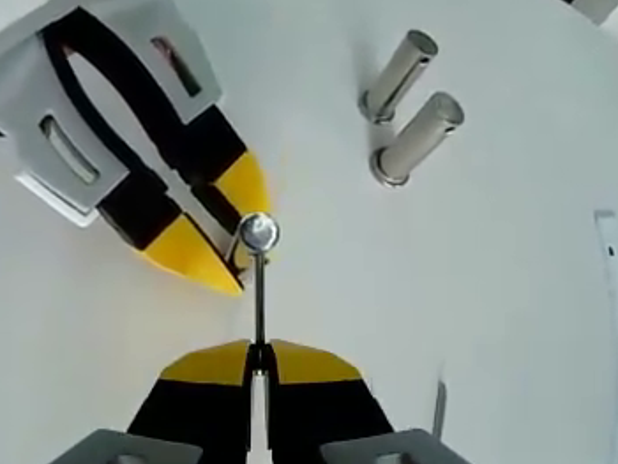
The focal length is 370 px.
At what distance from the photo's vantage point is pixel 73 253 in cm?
15.2

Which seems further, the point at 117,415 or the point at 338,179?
the point at 338,179

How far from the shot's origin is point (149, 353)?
15.1 cm

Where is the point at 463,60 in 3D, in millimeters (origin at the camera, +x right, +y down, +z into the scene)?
(146, -145, 292)

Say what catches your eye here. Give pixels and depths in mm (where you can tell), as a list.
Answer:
- upright metal pin (256, 235): 117 mm
- thin cotter pin (256, 299)

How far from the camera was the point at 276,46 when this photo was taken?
230 mm

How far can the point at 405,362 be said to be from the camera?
0.616ft

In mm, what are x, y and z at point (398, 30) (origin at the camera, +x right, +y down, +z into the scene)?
(82, -163, 276)

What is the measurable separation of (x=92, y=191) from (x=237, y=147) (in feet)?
0.186

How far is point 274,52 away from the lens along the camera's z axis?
0.227 m

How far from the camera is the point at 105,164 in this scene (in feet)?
0.346

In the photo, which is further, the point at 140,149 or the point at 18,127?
the point at 140,149

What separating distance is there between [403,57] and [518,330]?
0.187 m

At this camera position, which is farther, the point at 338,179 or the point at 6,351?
the point at 338,179

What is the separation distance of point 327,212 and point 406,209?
0.169 ft

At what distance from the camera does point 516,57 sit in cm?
33.3

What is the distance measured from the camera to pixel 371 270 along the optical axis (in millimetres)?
198

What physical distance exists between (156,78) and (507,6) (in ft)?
1.603
